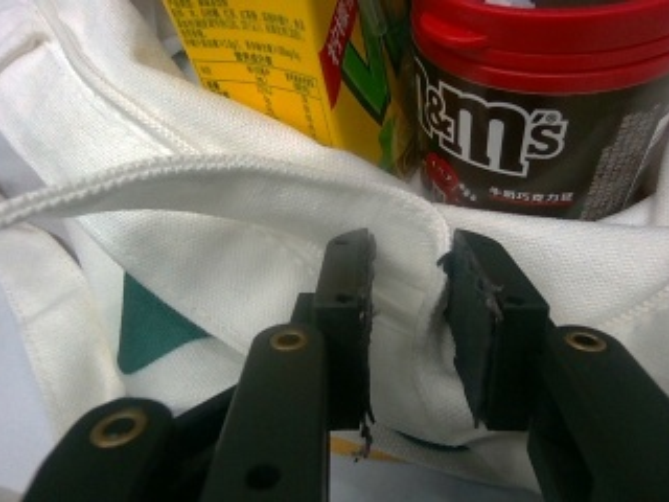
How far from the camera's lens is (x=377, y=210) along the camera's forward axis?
9.0cm

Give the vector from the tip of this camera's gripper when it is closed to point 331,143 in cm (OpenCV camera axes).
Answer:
(-1.7, -3.4, 0.4)

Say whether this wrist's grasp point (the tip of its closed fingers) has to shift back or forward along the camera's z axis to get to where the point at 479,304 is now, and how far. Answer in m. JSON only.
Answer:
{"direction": "back", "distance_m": 0.036}

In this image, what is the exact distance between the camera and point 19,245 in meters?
0.173

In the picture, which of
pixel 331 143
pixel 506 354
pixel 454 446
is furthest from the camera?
pixel 331 143

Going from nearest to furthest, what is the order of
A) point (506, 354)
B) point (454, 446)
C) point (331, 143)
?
point (506, 354), point (454, 446), point (331, 143)

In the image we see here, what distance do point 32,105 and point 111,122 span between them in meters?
0.029

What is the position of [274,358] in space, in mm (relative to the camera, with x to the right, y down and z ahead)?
(-8, 16, 66)

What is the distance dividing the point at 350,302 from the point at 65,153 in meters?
0.073

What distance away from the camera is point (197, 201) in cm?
8.5

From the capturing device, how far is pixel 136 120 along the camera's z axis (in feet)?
0.315

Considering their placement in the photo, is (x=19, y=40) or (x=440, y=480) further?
(x=19, y=40)

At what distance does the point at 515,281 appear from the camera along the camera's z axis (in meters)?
0.075

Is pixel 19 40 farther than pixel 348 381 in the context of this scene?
Yes

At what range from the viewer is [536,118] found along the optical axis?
9.1 centimetres

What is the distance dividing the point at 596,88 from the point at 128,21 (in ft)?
0.377

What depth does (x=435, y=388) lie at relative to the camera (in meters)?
0.101

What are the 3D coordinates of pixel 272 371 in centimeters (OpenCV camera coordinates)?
(-0.8, 1.7, 6.4)

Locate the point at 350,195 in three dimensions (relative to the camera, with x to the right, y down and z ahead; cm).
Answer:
(0.3, -1.1, 8.8)

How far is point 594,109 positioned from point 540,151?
14mm

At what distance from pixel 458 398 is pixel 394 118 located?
8.0cm

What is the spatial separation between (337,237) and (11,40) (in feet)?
0.371

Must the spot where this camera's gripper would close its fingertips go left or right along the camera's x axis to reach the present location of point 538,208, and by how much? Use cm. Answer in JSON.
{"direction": "right", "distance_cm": 3.5}

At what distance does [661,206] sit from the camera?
0.109m

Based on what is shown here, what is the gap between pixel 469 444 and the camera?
0.292 ft

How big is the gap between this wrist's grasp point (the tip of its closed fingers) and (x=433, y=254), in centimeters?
2.0

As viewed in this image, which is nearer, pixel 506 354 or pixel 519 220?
pixel 506 354
